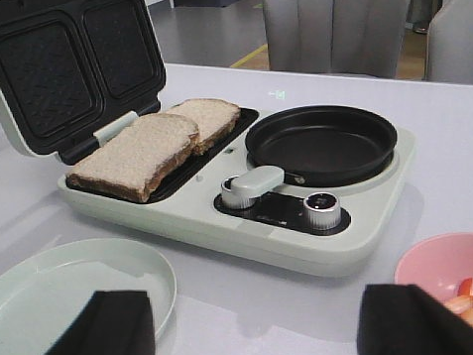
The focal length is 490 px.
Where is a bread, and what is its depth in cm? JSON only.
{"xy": [129, 167], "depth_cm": 50.7}
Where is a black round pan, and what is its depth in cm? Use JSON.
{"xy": [324, 147], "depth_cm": 55.9}
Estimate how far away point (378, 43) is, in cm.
165.2
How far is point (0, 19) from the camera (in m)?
0.496
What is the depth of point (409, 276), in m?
0.379
